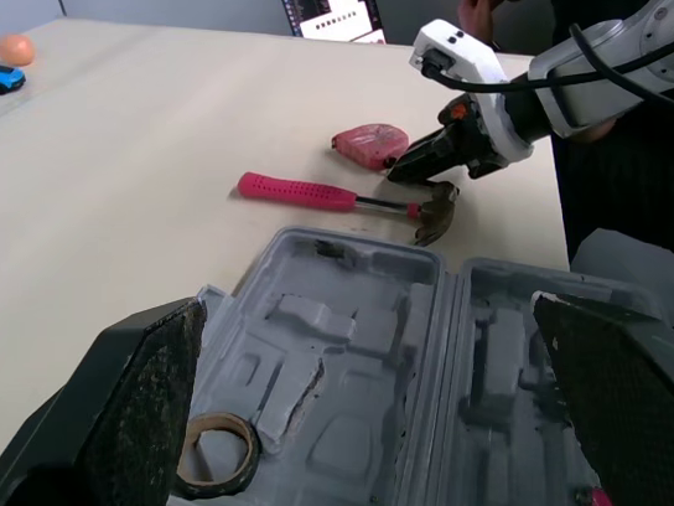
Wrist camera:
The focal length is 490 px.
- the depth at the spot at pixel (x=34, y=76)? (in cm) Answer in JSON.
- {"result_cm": 64.2}
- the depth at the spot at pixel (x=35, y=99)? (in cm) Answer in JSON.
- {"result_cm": 58.3}
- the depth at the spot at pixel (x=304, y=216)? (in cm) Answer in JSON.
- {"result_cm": 39.1}
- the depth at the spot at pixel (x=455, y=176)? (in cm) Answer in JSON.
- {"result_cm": 43.0}
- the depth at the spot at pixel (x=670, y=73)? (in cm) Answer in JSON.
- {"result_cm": 27.7}
